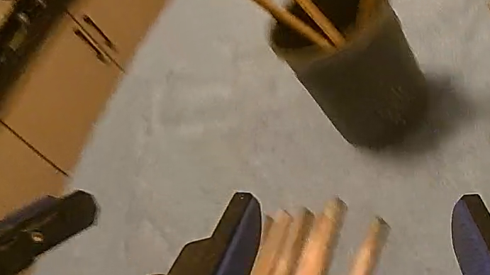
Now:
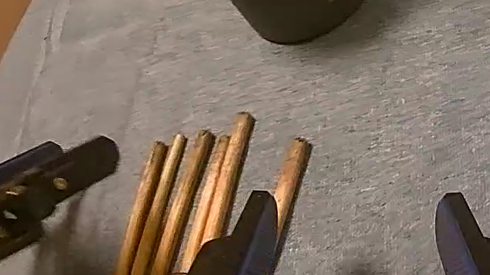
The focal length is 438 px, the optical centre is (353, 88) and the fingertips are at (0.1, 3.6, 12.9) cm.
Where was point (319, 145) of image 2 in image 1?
[393, 225]
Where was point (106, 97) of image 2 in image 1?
[213, 178]
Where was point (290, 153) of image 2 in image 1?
[371, 228]
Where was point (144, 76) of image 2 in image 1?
[248, 164]
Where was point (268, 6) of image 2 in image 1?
[352, 119]
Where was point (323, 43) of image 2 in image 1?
[394, 150]
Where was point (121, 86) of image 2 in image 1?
[227, 171]
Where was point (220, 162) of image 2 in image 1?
[318, 234]
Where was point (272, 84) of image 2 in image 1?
[356, 179]
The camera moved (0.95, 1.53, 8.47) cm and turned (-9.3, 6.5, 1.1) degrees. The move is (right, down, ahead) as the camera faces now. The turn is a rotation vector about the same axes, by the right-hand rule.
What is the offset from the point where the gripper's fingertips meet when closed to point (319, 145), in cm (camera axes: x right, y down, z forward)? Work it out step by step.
In image 1: (393, 225)
Lens distortion: too large to triangulate
Depth ≈ 18.8 cm
Right of the camera = (x - centre x) * depth / focal length = (319 - 353) * 18.8 / 438 = -1.5 cm
Down from the camera = (y - centre y) * depth / focal length = (145 - 88) * 18.8 / 438 = 2.4 cm
Offset = (right, down, depth) - fingertips = (-1.5, 2.4, 18.8) - (0.1, 3.6, 12.9) = (-1.6, -1.2, 5.9) cm
Between the fingers? no
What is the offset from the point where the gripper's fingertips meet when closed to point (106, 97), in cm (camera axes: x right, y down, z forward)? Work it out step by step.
In image 1: (213, 178)
Lens distortion: too large to triangulate
Depth ≈ 26.3 cm
Right of the camera ≈ -16.7 cm
Down from the camera ≈ 0.6 cm
Offset = (right, down, depth) - fingertips = (-16.7, 0.6, 26.3) - (0.1, 3.6, 12.9) = (-16.8, -3.0, 13.4) cm
Between the fingers? no
